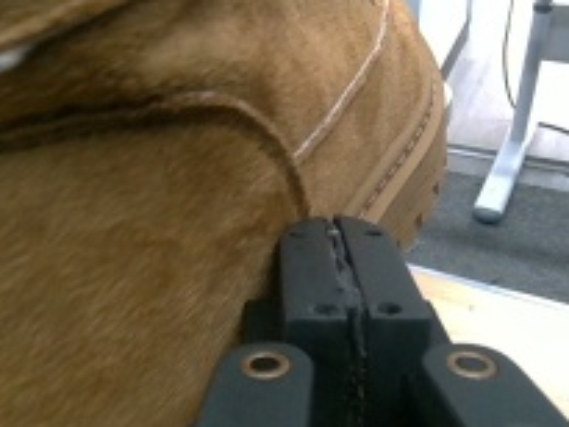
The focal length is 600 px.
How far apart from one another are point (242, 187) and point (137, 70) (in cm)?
2.7

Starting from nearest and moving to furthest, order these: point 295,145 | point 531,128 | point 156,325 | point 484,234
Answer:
point 156,325 < point 295,145 < point 484,234 < point 531,128

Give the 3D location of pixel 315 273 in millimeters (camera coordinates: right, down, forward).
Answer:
(5, 9, 93)

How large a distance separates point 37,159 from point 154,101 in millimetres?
22

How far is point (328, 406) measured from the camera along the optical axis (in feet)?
0.267

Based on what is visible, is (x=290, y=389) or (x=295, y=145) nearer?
(x=290, y=389)

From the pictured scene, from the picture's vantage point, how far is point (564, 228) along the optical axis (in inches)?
55.10

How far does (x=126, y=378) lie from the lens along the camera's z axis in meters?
0.091

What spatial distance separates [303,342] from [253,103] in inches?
1.56

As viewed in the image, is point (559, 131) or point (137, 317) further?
point (559, 131)

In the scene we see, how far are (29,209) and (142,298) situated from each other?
2.4 cm

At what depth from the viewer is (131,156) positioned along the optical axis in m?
0.106

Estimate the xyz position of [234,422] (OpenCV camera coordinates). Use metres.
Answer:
(-0.005, 0.022, 0.062)

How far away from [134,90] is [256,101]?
0.021 m

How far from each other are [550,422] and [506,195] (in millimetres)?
1480

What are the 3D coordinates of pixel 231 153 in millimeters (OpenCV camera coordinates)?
(-9, -10, 98)

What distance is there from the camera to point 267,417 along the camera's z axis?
0.206 feet

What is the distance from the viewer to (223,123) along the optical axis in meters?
0.109

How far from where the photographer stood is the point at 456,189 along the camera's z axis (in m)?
1.539

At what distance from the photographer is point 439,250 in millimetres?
1364

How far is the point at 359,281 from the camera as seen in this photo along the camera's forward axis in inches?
3.59

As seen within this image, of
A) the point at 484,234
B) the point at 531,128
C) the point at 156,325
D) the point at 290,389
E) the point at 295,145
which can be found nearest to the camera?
the point at 290,389

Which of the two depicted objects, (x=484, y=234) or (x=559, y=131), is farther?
(x=559, y=131)
